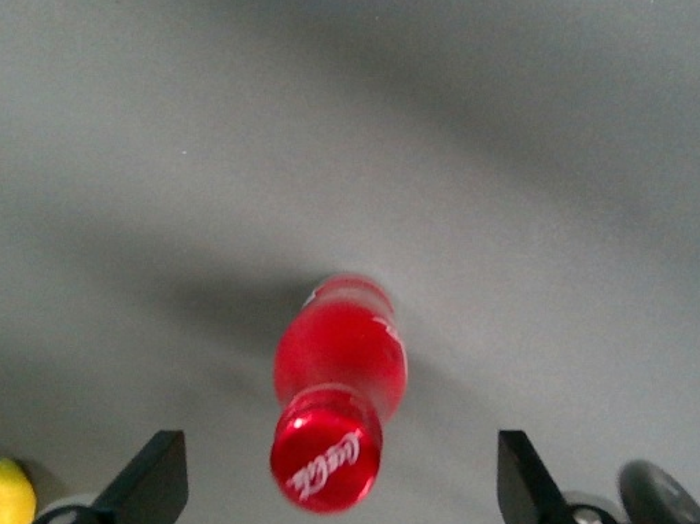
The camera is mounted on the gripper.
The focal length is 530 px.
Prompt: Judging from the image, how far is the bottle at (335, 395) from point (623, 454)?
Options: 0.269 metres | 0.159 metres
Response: 0.269 metres

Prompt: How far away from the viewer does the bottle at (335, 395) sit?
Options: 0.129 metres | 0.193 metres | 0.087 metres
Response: 0.129 metres

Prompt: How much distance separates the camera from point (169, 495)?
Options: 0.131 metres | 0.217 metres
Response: 0.131 metres

